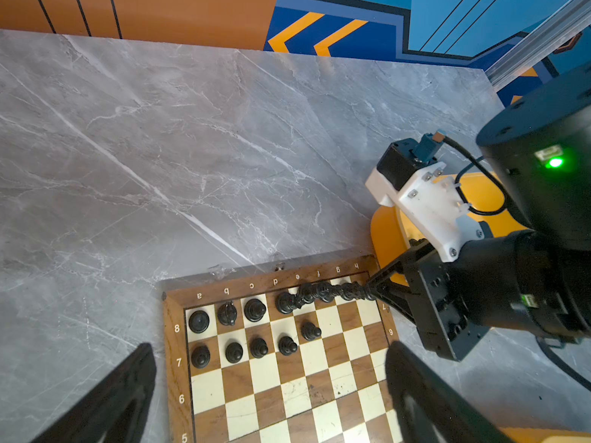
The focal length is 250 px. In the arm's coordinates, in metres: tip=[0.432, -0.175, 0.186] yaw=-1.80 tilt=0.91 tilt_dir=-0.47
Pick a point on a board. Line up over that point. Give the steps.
Board: pixel (315, 394)
Going straight down, the gripper lands at: (219, 341)
Offset right in the image ≈ 0.093 m
Offset up in the image ≈ -0.045 m
Image right, in the arm's axes = (cos(yaw), sin(yaw)) = (cos(-1.80), sin(-1.80)) = (-0.227, -0.974)
Image up, in the arm's axes = (-sin(yaw), cos(yaw)) = (0.974, -0.227)
Move = offset right × image right + offset up × image up = 0.093 × (-0.227, -0.974) + (-0.045) × (0.974, -0.227) = (-0.065, -0.080) m
Target = tip + move = (0.432, -0.175) + (-0.065, -0.080) = (0.367, -0.255) m
Length of the move = √((-0.065)² + (-0.080)²) = 0.103 m
Lined up before moving (within 0.02 m)? 0.103 ≥ 0.02, so no
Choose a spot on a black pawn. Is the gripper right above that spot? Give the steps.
Black pawn: pixel (201, 354)
Going straight down, the gripper lands at: (219, 341)
Offset right in the image ≈ -0.014 m
Offset up in the image ≈ -0.009 m
Image right, in the arm's axes = (cos(yaw), sin(yaw)) = (cos(-1.80), sin(-1.80)) = (-0.227, -0.974)
Image up, in the arm's axes = (-sin(yaw), cos(yaw)) = (0.974, -0.227)
Move = offset right × image right + offset up × image up = -0.014 × (-0.227, -0.974) + (-0.009) × (0.974, -0.227) = (-0.006, 0.016) m
Target = tip + move = (0.432, -0.175) + (-0.006, 0.016) = (0.426, -0.159) m
Length of the move = √((-0.006)² + 0.016²) = 0.017 m
Lined up (within 0.02 m)? 0.017 < 0.02, so yes
